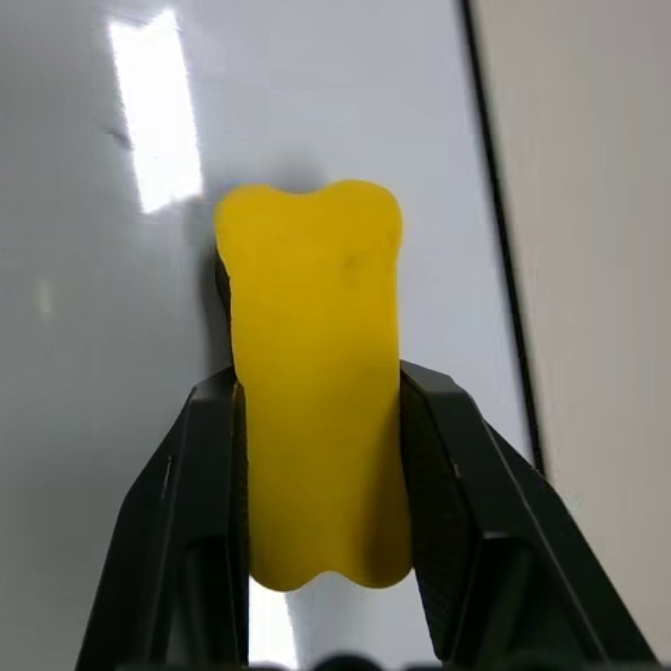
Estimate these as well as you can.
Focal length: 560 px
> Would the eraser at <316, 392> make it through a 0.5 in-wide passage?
No
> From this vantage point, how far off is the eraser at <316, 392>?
87 mm
